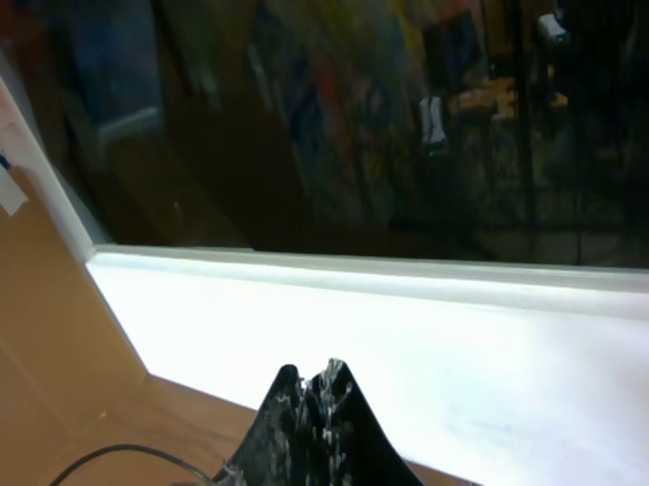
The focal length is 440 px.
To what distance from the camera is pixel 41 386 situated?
3.074 ft

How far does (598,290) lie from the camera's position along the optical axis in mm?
456

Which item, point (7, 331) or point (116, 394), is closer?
point (7, 331)

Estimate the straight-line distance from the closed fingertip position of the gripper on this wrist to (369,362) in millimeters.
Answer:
605

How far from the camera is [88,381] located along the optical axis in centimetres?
102.1

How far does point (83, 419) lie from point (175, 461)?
29.4 centimetres

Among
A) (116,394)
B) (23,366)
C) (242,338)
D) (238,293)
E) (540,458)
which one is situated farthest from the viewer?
(116,394)

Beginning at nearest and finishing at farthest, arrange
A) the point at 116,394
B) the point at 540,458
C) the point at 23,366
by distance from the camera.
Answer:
the point at 540,458
the point at 23,366
the point at 116,394

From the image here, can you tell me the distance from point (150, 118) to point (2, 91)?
12.52 inches

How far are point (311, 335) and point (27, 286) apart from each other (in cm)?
65.0

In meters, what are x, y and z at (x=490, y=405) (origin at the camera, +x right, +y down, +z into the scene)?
(0.222, 0.219, 0.598)

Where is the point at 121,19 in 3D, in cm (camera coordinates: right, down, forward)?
(-36.8, -40.5, 77.0)

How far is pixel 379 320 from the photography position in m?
0.616

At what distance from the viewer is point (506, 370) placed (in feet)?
1.815

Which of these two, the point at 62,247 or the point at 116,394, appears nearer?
the point at 62,247

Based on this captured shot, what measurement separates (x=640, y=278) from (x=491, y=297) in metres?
0.142

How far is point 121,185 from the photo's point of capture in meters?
1.020

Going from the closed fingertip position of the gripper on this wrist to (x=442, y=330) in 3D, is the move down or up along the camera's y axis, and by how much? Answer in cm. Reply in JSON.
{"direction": "down", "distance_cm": 7.7}

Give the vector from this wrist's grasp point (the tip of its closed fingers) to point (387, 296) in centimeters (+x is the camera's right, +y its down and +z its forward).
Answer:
(8.7, 3.6, 49.0)

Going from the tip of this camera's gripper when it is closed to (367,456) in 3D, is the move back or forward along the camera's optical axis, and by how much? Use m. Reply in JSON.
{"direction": "back", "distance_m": 0.035}

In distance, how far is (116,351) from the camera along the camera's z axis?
3.545 ft

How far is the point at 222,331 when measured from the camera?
855mm

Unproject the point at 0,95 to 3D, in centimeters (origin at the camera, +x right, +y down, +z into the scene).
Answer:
(-66.4, -30.4, 86.1)

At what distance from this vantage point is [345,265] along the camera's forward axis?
630 mm

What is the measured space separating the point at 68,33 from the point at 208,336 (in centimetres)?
67.6

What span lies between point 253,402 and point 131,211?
0.540m
